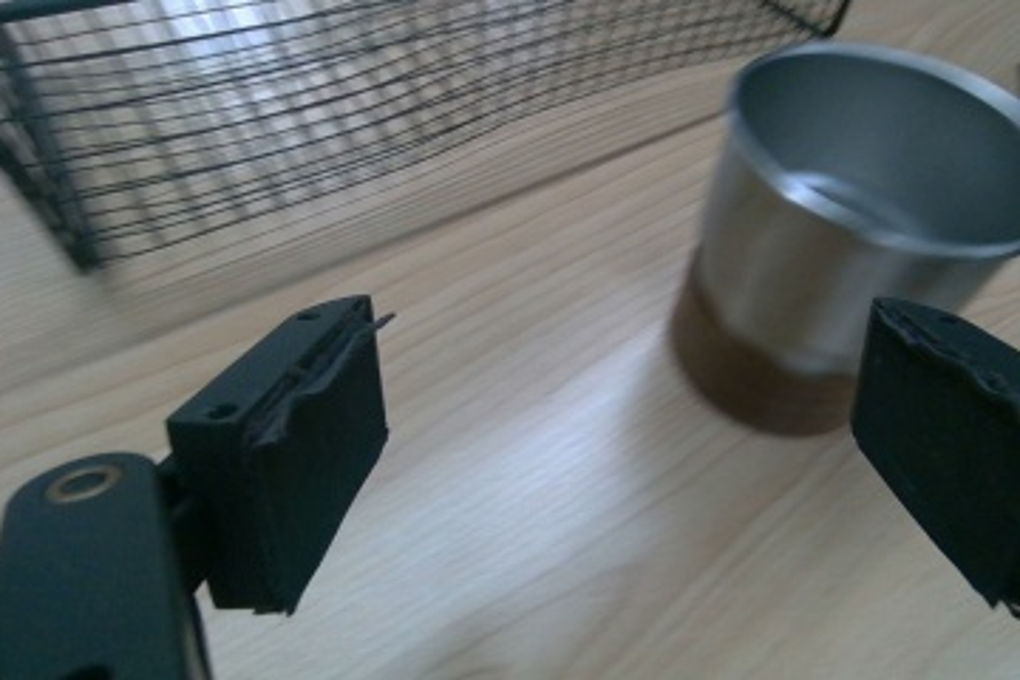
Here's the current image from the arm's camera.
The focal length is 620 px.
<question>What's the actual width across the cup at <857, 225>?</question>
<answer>6.3 cm.</answer>
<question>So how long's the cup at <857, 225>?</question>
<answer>10.4 cm.</answer>
